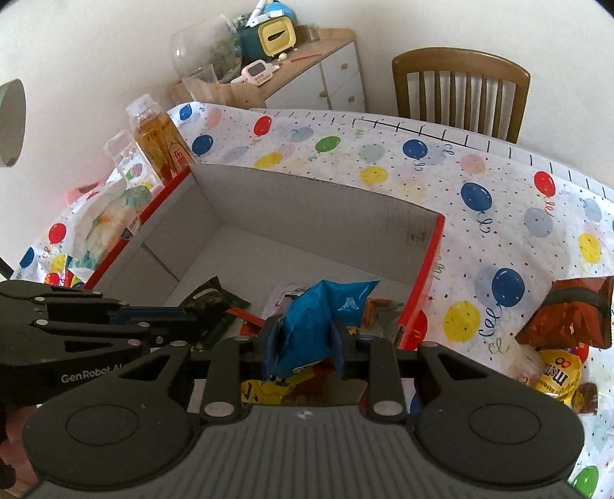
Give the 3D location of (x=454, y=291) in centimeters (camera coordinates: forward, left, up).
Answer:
(24.7, -14.4, -3.4)

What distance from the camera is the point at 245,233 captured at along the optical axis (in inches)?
13.87

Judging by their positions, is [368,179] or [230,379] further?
[368,179]

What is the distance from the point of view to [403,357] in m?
0.09

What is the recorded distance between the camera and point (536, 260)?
0.24m

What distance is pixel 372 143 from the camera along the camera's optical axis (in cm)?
40.7

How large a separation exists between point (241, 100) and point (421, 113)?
0.56 metres

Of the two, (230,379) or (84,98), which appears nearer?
(230,379)

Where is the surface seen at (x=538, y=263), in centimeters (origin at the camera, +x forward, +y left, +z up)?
(23.4, -25.4, -0.8)

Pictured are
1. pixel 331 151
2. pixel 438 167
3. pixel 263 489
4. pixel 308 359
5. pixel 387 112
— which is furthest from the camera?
pixel 387 112

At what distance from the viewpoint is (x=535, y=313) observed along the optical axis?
20.2cm

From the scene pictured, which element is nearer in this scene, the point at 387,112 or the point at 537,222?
the point at 537,222

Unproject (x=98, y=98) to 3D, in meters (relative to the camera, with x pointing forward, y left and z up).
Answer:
(0.510, 0.523, 0.403)

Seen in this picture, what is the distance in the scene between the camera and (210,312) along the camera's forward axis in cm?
26.1

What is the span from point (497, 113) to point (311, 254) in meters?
0.84

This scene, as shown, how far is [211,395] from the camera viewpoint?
0.06m

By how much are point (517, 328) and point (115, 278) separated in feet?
1.31

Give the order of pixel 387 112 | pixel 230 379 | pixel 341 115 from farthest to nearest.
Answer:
pixel 387 112, pixel 341 115, pixel 230 379

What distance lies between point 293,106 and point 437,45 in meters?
0.58

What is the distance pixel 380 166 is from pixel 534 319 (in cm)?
27.7

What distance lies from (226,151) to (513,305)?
1.663ft

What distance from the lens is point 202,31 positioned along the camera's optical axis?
0.59m

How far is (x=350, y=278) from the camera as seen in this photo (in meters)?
0.28
